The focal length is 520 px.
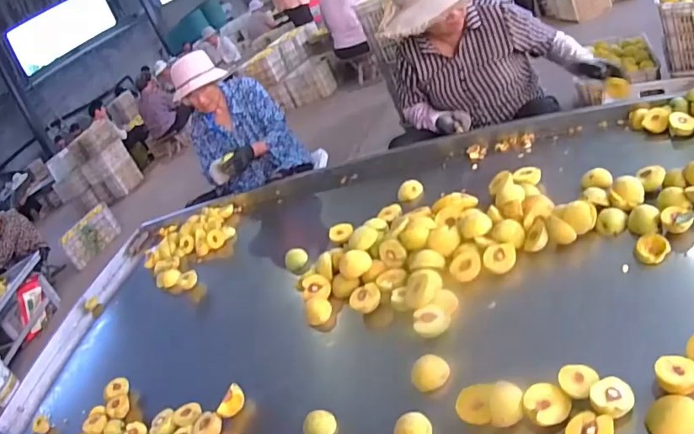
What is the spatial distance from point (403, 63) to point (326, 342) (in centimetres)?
100.3

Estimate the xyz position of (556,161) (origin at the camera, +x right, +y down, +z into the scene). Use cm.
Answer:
(49.7, -14.1, 116.9)

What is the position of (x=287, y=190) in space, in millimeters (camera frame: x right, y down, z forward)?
(-203, -91, 1750)

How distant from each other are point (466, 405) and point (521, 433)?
89mm

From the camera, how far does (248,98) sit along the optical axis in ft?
6.595

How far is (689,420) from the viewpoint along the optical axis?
1.641 feet

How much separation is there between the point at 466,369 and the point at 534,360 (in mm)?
115

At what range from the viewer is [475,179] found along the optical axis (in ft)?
4.193

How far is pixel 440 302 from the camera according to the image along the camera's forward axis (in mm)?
911

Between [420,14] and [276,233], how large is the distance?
0.752m

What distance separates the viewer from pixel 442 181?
1.353m

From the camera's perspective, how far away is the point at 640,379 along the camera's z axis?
0.593 m

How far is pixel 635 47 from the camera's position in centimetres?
191.2

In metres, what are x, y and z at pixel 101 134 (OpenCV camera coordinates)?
(-2.402, -0.825, 4.587)

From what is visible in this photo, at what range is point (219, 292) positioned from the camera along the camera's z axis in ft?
4.667

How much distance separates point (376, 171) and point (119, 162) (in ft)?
13.696

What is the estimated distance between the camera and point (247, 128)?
2.055m
